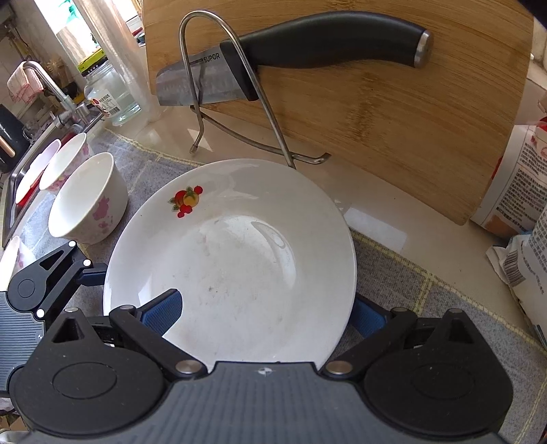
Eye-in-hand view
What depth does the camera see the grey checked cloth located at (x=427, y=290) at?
0.14m
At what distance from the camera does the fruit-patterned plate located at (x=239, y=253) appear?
0.19m
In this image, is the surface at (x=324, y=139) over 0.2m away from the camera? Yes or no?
no
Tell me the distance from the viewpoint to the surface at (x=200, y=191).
0.21m
